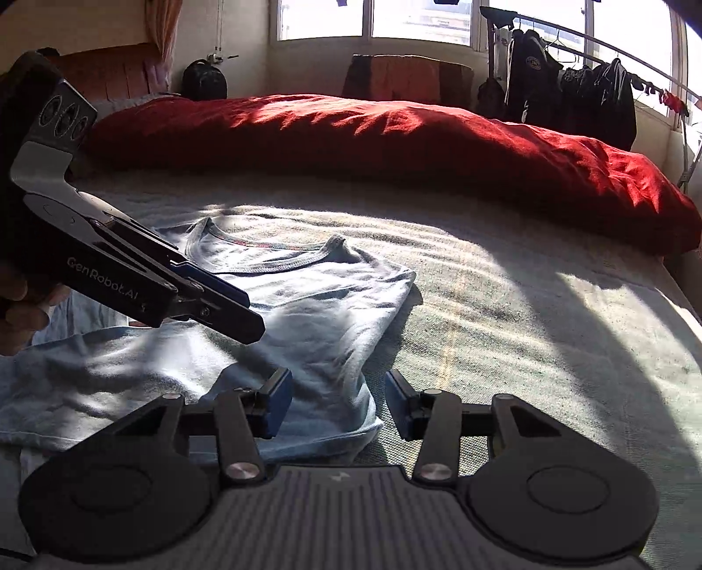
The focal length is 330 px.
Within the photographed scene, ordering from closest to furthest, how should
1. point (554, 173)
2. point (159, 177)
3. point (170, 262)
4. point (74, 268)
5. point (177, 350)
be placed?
point (74, 268), point (170, 262), point (177, 350), point (554, 173), point (159, 177)

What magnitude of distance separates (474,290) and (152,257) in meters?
0.266

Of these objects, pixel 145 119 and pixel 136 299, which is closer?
pixel 136 299

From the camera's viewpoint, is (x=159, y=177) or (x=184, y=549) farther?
(x=159, y=177)

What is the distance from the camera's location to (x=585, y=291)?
1.009 ft

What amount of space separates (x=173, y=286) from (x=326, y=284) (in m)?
0.168

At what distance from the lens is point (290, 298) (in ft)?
0.870

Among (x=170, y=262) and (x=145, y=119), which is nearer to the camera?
(x=170, y=262)

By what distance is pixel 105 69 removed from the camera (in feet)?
2.993

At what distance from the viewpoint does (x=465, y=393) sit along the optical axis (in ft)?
0.630

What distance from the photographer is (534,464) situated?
51mm

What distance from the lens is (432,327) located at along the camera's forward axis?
0.246m

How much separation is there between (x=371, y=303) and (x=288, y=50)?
104.81 inches

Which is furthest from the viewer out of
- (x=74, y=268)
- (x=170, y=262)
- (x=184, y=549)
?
(x=170, y=262)

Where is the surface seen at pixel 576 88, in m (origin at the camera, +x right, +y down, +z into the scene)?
(1.361, -1.225, 1.199)

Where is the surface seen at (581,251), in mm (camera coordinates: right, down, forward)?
(366, -75, 393)

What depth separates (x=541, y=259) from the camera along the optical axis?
0.360m

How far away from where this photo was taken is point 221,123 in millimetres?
641

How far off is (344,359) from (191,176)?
63.6 centimetres

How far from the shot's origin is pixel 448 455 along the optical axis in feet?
0.207

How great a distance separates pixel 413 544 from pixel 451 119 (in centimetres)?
65.8

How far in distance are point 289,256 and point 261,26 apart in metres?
2.667

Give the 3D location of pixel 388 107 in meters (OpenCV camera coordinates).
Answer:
(0.103, -0.419, 0.613)
